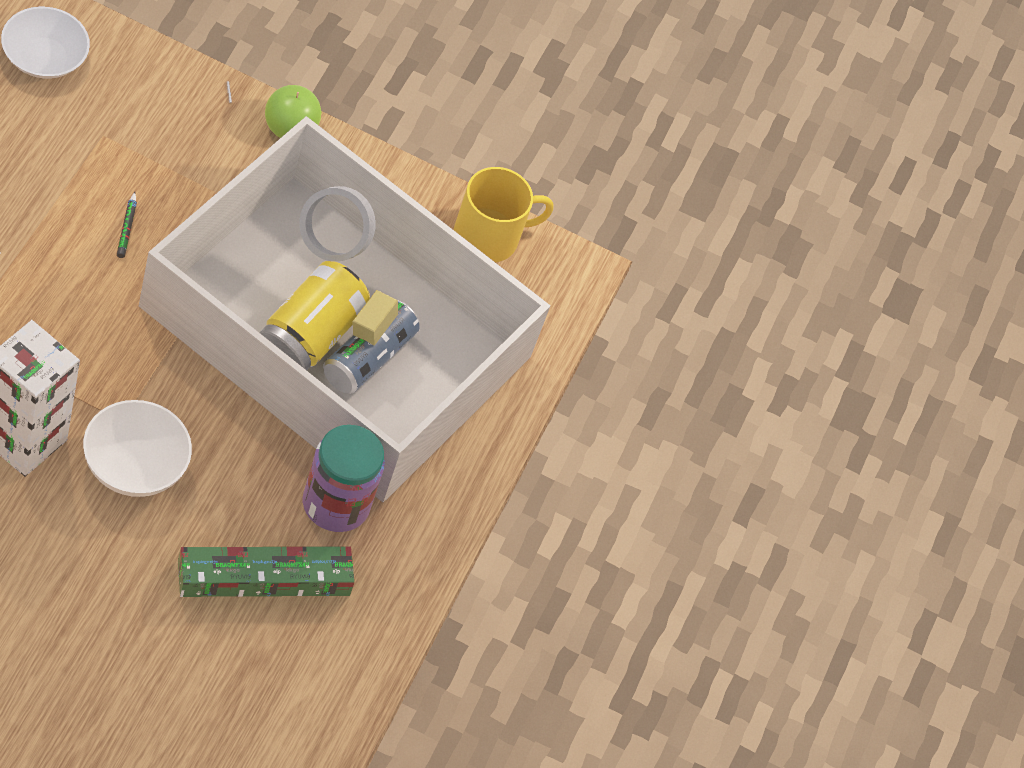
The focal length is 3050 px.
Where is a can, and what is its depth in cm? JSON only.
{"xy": [368, 356], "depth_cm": 377.6}
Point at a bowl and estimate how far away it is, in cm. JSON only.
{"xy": [45, 42], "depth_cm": 399.4}
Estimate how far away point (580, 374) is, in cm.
496.8
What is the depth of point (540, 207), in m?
5.132
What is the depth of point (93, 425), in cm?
366.5
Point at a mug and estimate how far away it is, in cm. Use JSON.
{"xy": [498, 211], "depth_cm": 399.6}
